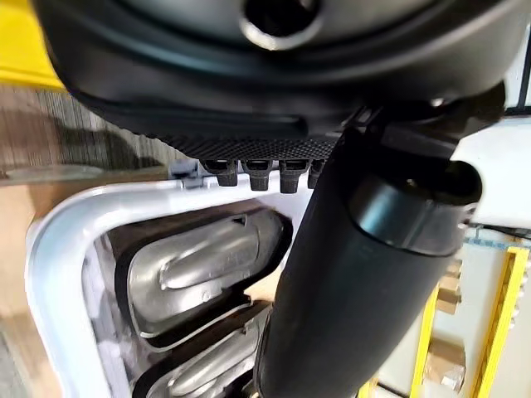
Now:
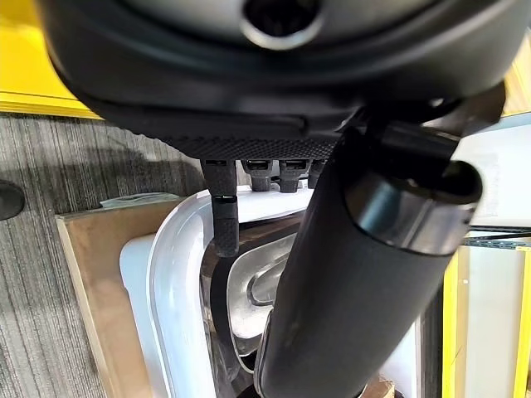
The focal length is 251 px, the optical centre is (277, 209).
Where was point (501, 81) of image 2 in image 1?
on the gripper
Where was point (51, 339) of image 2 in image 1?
out of view
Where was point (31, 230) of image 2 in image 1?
out of view
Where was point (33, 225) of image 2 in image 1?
out of view
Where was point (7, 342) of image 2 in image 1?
out of view
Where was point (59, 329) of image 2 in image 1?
out of view
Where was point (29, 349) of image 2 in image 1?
out of view
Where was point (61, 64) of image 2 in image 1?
on the gripper
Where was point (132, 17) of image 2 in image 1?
on the gripper
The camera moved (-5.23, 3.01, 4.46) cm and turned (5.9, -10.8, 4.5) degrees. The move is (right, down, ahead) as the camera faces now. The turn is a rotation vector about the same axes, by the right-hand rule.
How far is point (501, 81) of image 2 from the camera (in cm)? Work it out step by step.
Match in image 1: it moves with the camera, so can't triangulate
Depth ~ 5.0 cm
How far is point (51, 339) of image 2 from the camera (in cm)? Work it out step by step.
Match in image 1: out of view, so can't triangulate
Depth ~ 46.8 cm
